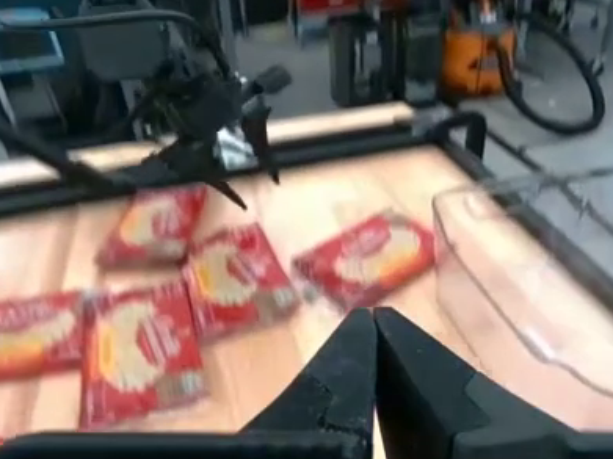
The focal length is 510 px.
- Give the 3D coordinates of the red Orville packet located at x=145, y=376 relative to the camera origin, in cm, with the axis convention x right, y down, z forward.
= (-15.0, 11.7, 43.5)
